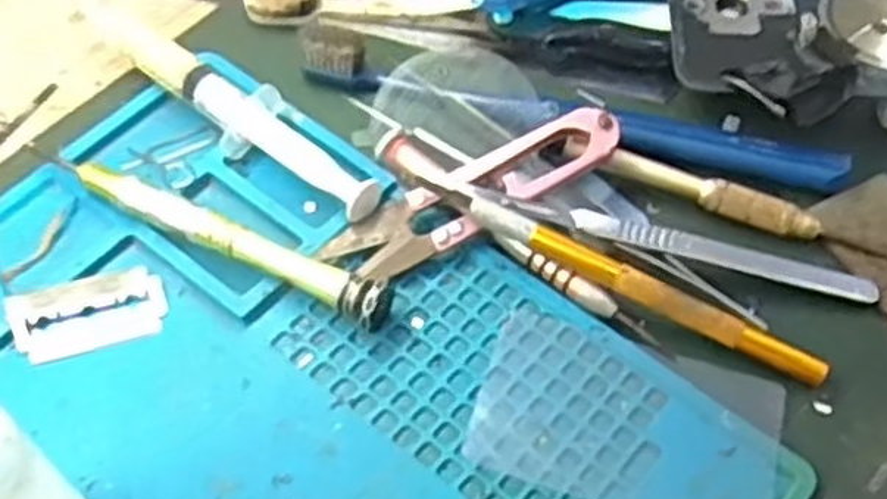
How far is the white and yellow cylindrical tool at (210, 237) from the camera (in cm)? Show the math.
Opposite edges: (71, 165), (389, 316)
Actual span parallel to the image plane ≈ 10.7 cm
Span in the image = √((389 − 71)² + (316 − 165)²) = 352 px
Focal length ≈ 960 px
Distance = focal length × actual span / span in the image = 960 × 10.7 / 352 = 29.2 cm
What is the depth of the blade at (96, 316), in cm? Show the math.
Opposite edges: (11, 332), (166, 294)
Actual span parallel to the image plane ≈ 4.7 cm
Span in the image = √((166 − 11)² + (332 − 294)²) = 160 px
Distance = focal length × actual span / span in the image = 960 × 4.7 / 160 = 28.2 cm
